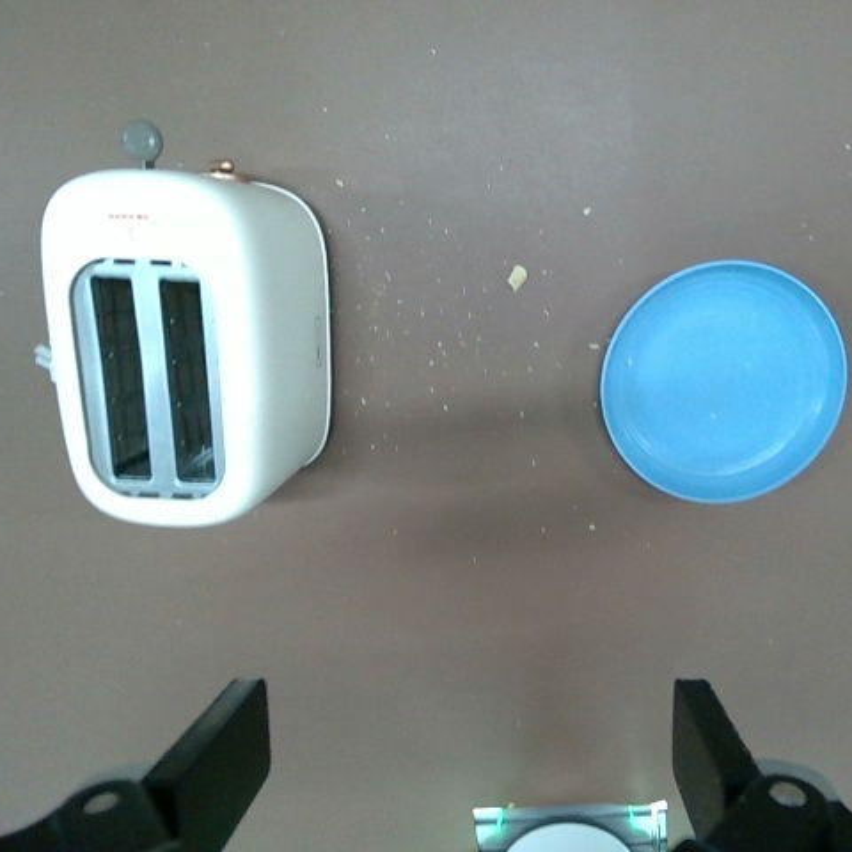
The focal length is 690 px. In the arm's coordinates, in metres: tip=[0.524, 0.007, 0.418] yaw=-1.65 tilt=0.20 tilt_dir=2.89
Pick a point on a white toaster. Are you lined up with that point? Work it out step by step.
White toaster: pixel (185, 279)
Going straight down, the gripper lands at: (522, 361)
Offset right in the picture ~ -0.197 m
Offset up in the picture ~ 0.081 m
Picture right, in the arm's axes = (cos(yaw), sin(yaw)) = (cos(-1.65), sin(-1.65)) = (-0.079, -0.997)
Picture up, in the arm's axes = (-sin(yaw), cos(yaw)) = (0.997, -0.079)
Move = offset right * picture right + offset up * picture up = -0.197 * (-0.079, -0.997) + 0.081 * (0.997, -0.079) = (0.096, 0.190) m
Target = tip + move = (0.524, 0.007) + (0.096, 0.190) = (0.620, 0.197) m
Length of the move = sqrt(0.096**2 + 0.190**2) = 0.213 m
Lined up (within 0.02 m)? 0.213 >= 0.02, so no
